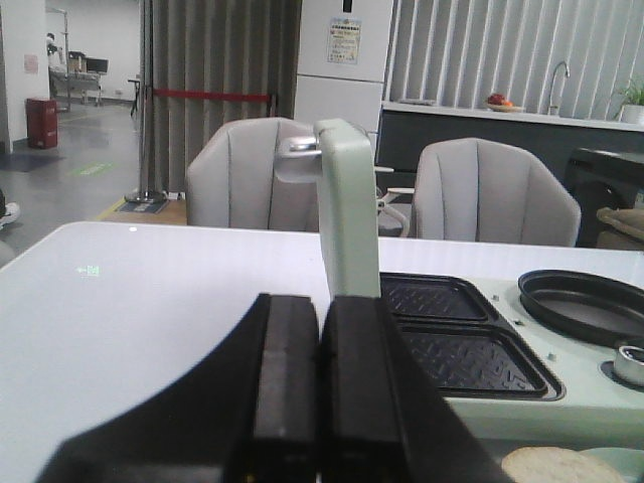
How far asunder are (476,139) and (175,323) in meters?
1.17

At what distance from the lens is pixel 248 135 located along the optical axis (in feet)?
4.80

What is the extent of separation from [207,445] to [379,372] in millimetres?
32

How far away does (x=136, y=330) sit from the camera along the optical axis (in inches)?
21.55

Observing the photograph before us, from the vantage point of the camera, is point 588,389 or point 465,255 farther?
point 465,255

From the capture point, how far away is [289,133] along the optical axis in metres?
1.49

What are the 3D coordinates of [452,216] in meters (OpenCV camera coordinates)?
(0.370, -0.007, 1.413)

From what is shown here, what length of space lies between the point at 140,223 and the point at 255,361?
893 millimetres

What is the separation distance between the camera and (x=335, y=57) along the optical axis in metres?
3.18

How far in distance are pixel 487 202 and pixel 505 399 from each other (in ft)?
3.73

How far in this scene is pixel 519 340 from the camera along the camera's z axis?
468 mm

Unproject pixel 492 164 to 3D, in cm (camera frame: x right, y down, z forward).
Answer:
(49.7, -16.0, 145.2)

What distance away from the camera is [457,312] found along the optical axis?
0.53 m

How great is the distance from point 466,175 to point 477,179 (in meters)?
0.04

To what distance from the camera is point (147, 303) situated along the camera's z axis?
24.07 inches

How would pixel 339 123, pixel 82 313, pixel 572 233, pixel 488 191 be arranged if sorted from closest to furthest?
pixel 339 123 < pixel 82 313 < pixel 572 233 < pixel 488 191

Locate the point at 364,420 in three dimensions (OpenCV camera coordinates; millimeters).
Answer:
(6, 30, 74)

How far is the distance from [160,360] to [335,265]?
24.8 cm

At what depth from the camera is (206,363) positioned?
0.280 feet

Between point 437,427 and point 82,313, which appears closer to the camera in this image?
point 437,427

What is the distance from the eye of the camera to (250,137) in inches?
57.63

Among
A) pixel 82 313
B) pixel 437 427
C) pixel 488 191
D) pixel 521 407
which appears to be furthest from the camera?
pixel 488 191

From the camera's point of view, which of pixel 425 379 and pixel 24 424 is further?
pixel 24 424
